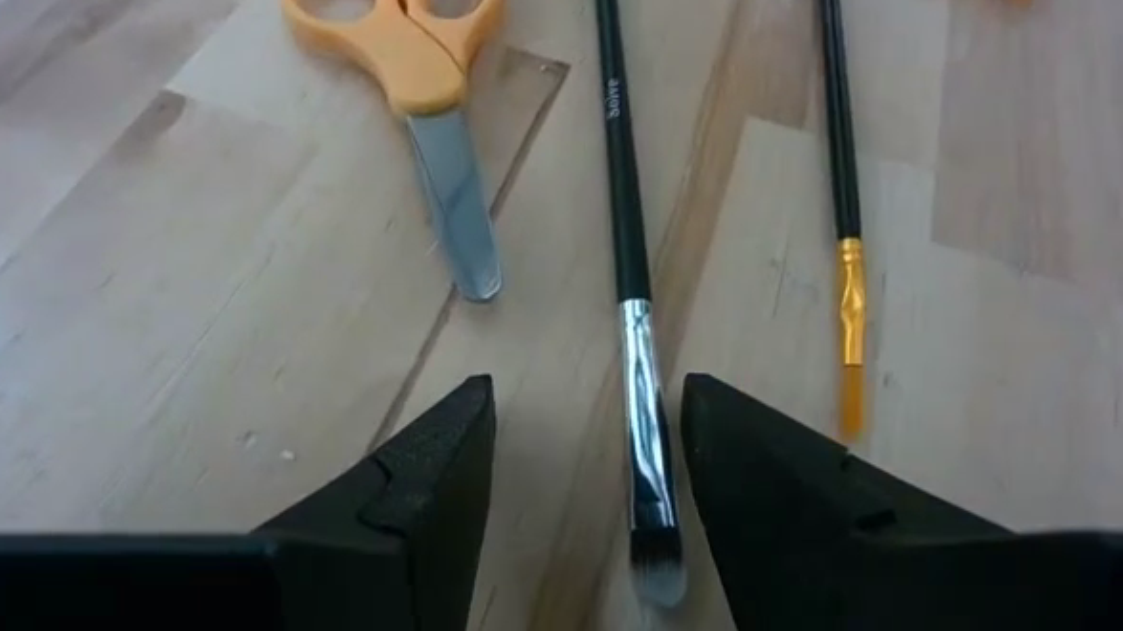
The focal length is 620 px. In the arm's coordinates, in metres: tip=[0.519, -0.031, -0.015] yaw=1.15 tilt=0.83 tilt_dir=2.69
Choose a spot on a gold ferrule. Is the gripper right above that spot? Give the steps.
Gold ferrule: at (852, 303)
Spot straight below the gripper: (586, 405)
Error right in the picture ≈ 0.053 m
Error up in the picture ≈ 0.021 m
Picture right, in the arm's axes = (cos(yaw), sin(yaw)) = (cos(1.15), sin(1.15)) = (0.408, 0.913)
Picture up, in the arm's axes = (-sin(yaw), cos(yaw)) = (-0.913, 0.408)
Move = error right × picture right + error up × picture up = 0.053 × (0.408, 0.913) + 0.021 × (-0.913, 0.408) = (0.002, 0.057) m
New position = tip + move = (0.519, -0.031) + (0.002, 0.057) = (0.521, 0.026) m
Length of the move = √(0.002² + 0.057²) = 0.057 m
Lined up (within 0.02 m)? 0.057 ≥ 0.02, so no
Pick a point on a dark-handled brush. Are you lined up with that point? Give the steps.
Dark-handled brush: at (622, 230)
Spot straight below the gripper: (586, 405)
Error right in the picture ≈ 0.009 m
Error up in the picture ≈ 0.036 m
Picture right, in the arm's axes = (cos(yaw), sin(yaw)) = (cos(1.15), sin(1.15)) = (0.408, 0.913)
Picture up, in the arm's axes = (-sin(yaw), cos(yaw)) = (-0.913, 0.408)
Move = error right × picture right + error up × picture up = 0.009 × (0.408, 0.913) + 0.036 × (-0.913, 0.408) = (-0.029, 0.023) m
New position = tip + move = (0.519, -0.031) + (-0.029, 0.023) = (0.490, -0.008) m
Length of the move = √((-0.029)² + 0.023²) = 0.037 m
Lined up (within 0.02 m)? 0.037 ≥ 0.02, so no
